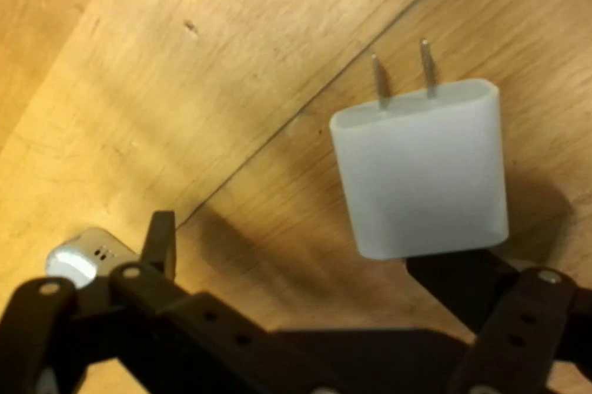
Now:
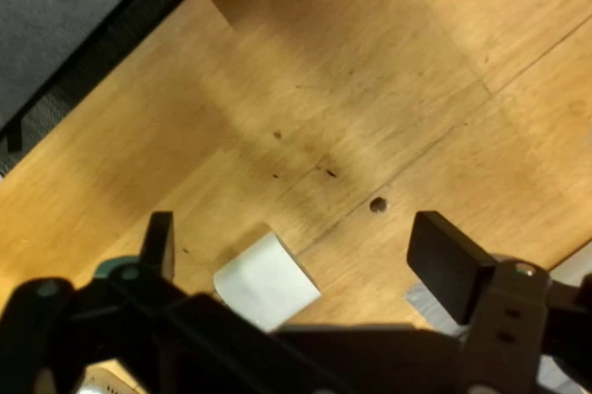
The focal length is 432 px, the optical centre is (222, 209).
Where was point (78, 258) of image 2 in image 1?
[34, 54]
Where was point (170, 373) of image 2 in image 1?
on the gripper
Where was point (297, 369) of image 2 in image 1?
on the gripper
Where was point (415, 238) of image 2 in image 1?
moved
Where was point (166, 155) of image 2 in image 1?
out of view
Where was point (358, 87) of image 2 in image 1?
out of view
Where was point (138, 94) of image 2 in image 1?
out of view
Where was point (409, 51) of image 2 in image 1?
out of view
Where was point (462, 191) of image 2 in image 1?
out of view
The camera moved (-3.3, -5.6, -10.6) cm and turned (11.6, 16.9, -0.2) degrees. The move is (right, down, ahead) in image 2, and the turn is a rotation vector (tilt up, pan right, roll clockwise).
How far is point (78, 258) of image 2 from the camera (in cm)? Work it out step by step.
Same point in image 1: (34, 54)
Lens distortion: small
With the camera's turn undone = (34, 54) rotated by (-11.6, -16.9, 0.2) degrees = (-128, 127)
Parallax in x = -128 - 78 = -206 px
Pixels from centre = -128 - 222 = -350 px
Depth = (focal length * move right - pixels from centre * move ahead) / parallax = (432 * (-3.3) - (-350) * (-10.6)) / (-206) = (-1425.6 - 3710) / (-206) = -5135.6 / (-206) = 24.9 cm
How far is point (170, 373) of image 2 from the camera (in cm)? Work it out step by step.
Same point in image 1: it moves with the camera, so can't triangulate
Depth by eye ≈ 9.7 cm
